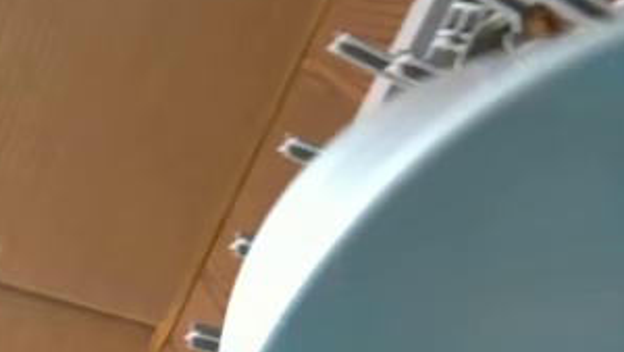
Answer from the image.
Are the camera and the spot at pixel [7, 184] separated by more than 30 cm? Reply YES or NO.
YES

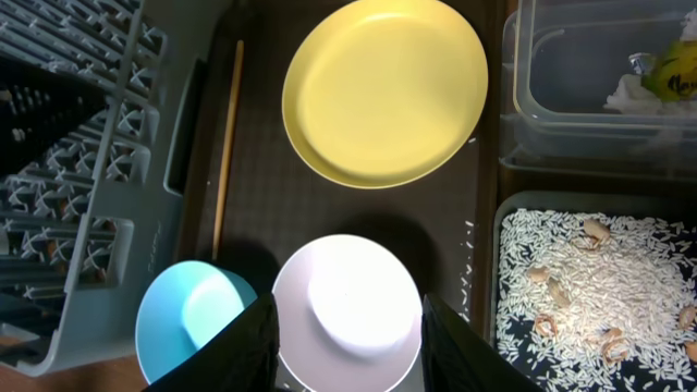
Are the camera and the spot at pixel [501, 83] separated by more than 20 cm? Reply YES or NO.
YES

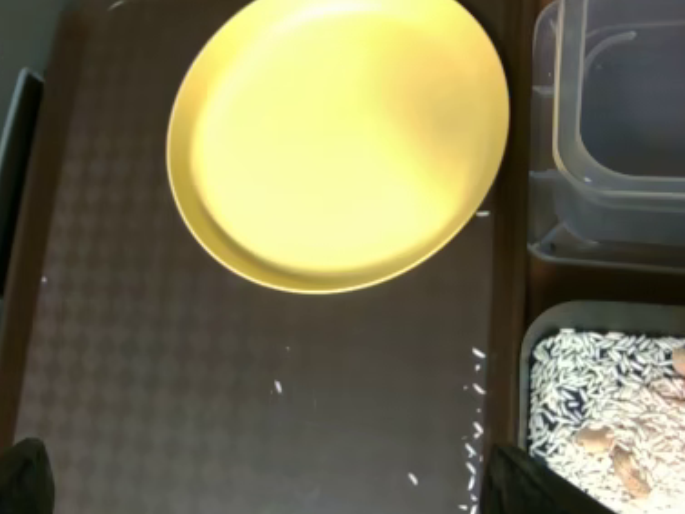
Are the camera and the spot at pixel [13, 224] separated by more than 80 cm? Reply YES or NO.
NO

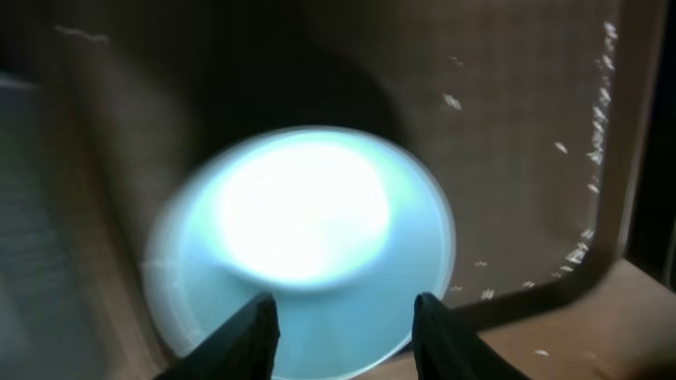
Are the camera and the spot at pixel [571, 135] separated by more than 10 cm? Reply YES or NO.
YES

